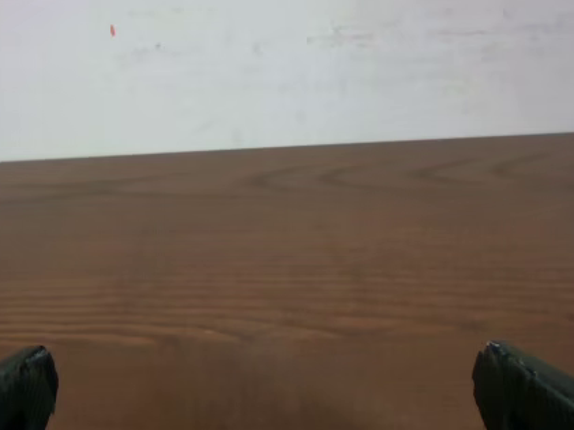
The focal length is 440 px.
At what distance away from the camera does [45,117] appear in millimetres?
551

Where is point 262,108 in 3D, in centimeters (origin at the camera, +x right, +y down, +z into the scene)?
(-3.2, -13.6, 56.1)

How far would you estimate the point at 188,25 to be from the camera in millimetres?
504

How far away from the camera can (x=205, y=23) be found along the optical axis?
0.505 m

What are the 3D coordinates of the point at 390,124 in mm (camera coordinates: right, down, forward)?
(134, -118, 582)

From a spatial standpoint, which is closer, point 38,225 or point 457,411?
point 457,411

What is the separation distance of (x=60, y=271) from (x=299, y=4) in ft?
1.247

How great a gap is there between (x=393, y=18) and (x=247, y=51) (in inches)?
6.82

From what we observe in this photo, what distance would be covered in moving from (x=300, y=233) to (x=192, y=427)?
0.692 feet

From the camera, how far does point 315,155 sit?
57.1 centimetres

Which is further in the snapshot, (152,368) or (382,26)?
(382,26)

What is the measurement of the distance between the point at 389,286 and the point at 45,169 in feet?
1.524

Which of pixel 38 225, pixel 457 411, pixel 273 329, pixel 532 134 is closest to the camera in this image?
pixel 457 411

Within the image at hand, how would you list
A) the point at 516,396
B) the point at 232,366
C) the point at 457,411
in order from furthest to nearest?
the point at 232,366, the point at 457,411, the point at 516,396

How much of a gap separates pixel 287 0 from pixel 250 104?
0.419 ft

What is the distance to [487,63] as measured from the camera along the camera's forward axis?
547mm

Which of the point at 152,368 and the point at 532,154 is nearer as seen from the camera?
the point at 152,368

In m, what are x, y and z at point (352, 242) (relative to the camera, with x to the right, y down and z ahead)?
(0.060, 0.026, 0.413)

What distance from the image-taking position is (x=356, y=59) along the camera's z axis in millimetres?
535

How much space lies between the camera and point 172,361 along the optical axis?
11.94 inches

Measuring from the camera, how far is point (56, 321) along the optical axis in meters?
0.336

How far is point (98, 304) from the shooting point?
352 millimetres

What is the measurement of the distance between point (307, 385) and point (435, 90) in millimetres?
421
